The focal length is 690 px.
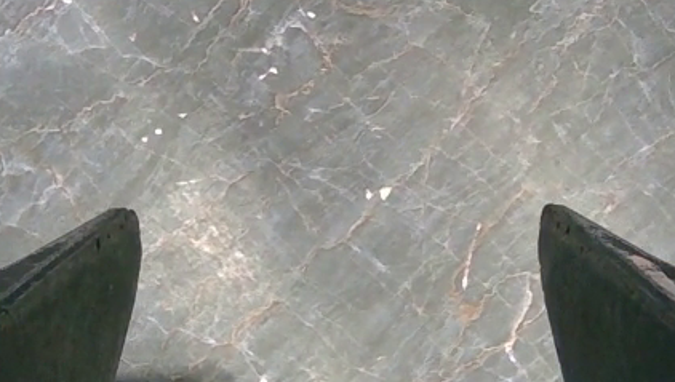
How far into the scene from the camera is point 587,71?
0.331 metres

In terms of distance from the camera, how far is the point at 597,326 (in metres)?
0.116

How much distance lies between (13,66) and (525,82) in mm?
240

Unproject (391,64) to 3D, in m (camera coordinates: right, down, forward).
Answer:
(0.026, -0.060, 0.325)

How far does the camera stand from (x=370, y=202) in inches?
13.21

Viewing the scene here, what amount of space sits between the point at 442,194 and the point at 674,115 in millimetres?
122

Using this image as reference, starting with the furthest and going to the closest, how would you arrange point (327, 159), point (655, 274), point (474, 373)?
point (474, 373) > point (327, 159) > point (655, 274)

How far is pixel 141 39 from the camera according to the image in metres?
0.316

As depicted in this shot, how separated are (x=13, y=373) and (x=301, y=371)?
262mm

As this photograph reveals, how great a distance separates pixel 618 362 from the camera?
4.21 inches

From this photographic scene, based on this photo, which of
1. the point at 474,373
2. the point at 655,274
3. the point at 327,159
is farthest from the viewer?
the point at 474,373

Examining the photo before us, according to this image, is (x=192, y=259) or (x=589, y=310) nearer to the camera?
(x=589, y=310)

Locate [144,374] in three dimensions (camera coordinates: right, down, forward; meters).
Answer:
(-0.093, 0.088, 0.343)

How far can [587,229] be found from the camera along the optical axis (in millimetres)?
123

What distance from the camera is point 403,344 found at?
348 millimetres

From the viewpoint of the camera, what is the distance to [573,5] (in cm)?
32.5

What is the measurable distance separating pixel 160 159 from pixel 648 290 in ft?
0.863

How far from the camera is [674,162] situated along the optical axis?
1.119 feet

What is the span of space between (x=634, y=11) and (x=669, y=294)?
27.2cm

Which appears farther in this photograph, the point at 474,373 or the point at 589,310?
the point at 474,373

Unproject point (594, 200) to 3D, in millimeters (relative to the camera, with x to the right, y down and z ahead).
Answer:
(127, 4, 342)

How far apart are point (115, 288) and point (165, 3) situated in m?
0.211
